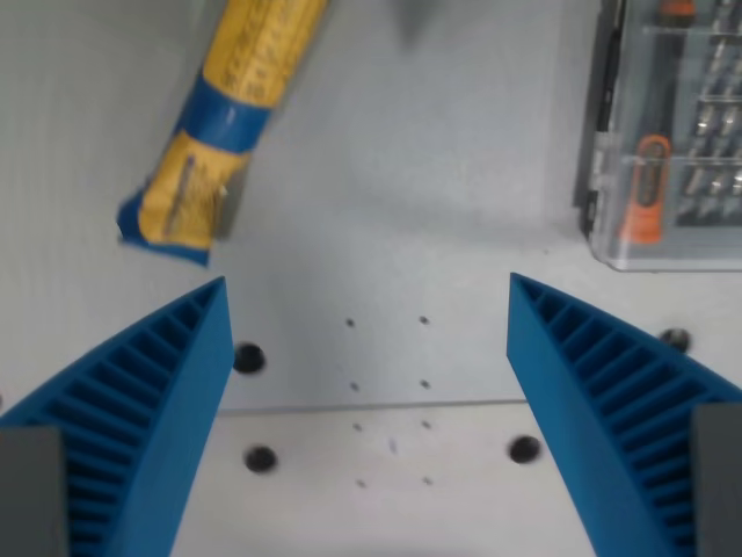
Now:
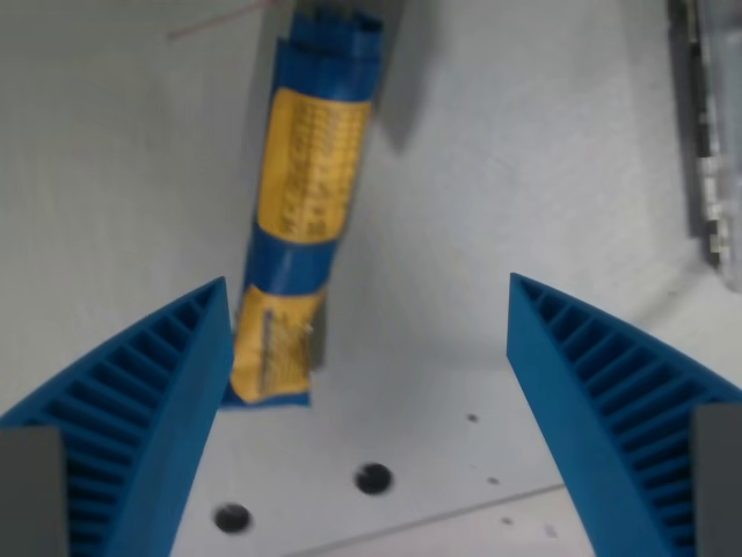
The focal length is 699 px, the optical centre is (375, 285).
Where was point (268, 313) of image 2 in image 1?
[190, 159]
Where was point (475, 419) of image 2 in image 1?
[352, 324]
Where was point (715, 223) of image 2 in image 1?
[596, 193]
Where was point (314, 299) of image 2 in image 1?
[237, 161]
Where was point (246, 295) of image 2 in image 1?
[175, 137]
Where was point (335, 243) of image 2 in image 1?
[269, 112]
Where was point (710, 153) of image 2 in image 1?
[606, 129]
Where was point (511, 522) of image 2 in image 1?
[361, 430]
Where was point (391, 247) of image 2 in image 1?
[317, 141]
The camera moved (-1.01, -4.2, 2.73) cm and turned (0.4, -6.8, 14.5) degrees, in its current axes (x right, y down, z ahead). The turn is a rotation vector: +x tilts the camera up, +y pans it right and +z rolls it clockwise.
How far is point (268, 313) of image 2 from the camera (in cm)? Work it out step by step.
In image 1: (190, 159)
Lens distortion: small
Corrected for the turn = (190, 159) rotated by (-0.4, 6.8, -14.5) degrees = (252, 206)
Disparity in y = 206 - 313 = -107 px
Pixels from centre = 206 - 285 = -79 px
Depth = (focal length * move down - pixels from centre * move ahead) / disparity = (699 * (-4.2) - (-79) * 2.73) / (-107) = (-2935.8 - (-215.67)) / (-107) = -2720.13 / (-107) = 25.4 cm
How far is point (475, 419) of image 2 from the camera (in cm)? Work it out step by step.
In image 1: (352, 324)
Lens distortion: small
Corrected for the turn = (352, 324) rotated by (-0.4, 6.8, -14.5) degrees = (445, 323)
Disparity in y = 323 - 419 = -96 px
Pixels from centre = 323 - 285 = 38 px
Depth = (focal length * move down - pixels from centre * move ahead) / disparity = (699 * (-4.2) - 38 * 2.73) / (-96) = (-2935.8 - 103.74) / (-96) = -3039.54 / (-96) = 31.7 cm
